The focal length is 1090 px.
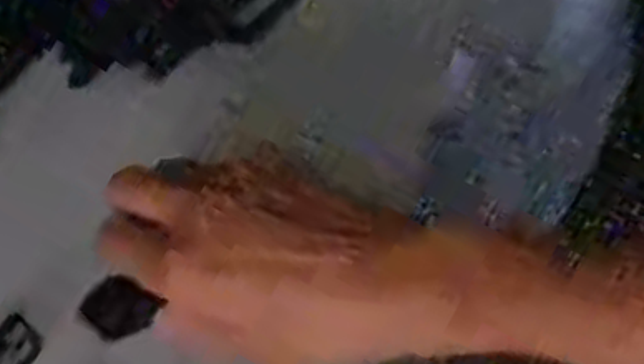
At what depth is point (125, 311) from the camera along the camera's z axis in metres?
0.415

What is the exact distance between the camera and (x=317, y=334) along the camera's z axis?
0.405 metres

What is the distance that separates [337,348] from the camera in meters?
0.405

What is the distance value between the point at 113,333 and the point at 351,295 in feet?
0.303

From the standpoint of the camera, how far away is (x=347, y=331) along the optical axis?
40.6cm

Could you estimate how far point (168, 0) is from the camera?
1.562 feet

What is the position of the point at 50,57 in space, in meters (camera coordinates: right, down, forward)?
(-0.120, -0.055, 0.482)

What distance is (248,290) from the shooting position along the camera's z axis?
16.04 inches

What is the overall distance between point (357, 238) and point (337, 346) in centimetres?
4.1

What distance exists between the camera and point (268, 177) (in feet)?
1.352

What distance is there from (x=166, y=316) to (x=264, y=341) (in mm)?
38

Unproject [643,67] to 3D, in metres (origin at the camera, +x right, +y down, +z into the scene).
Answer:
(0.100, -0.035, 0.352)

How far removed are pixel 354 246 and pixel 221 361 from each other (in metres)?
0.065

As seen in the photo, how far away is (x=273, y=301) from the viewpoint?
1.335 feet

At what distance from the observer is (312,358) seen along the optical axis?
0.404 meters

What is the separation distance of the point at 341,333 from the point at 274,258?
0.123ft

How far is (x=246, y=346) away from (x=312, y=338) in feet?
0.082

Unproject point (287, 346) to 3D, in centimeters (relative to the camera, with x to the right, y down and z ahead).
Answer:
(-1.3, 6.1, 40.3)
